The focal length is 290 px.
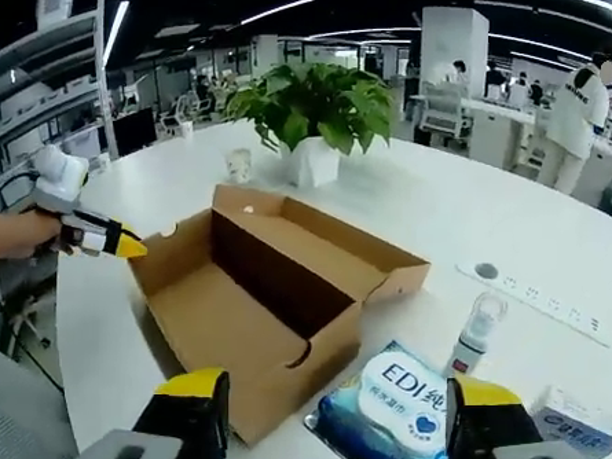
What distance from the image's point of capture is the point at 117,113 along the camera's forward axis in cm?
522.1

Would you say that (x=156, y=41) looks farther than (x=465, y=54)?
Yes

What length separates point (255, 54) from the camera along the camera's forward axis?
19.181ft

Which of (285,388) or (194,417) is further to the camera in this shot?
(285,388)

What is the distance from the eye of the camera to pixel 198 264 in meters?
0.445

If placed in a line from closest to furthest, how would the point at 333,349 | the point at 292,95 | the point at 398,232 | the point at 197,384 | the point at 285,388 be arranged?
the point at 197,384, the point at 285,388, the point at 333,349, the point at 398,232, the point at 292,95

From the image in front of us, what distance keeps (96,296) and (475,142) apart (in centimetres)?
324.9

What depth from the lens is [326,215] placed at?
1.570ft

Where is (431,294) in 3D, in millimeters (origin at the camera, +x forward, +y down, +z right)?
(367, 90, 171)

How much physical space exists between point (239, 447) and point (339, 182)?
0.616m

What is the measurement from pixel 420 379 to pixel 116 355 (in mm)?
366

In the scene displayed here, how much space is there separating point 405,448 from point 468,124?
335.0cm

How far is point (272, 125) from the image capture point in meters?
0.621

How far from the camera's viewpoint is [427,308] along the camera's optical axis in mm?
346

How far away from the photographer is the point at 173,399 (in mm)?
81

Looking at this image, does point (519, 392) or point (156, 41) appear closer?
point (519, 392)

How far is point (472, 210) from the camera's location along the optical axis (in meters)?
0.564

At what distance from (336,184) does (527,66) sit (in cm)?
667.2

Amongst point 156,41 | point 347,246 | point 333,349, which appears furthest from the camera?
point 156,41

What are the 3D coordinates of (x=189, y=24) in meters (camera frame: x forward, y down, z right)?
(4.645, -4.320, -2.592)

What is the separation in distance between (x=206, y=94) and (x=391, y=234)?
19.788ft

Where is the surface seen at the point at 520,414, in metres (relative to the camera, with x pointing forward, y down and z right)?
(0.058, 0.058, 0.065)

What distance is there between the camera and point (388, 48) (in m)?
5.220
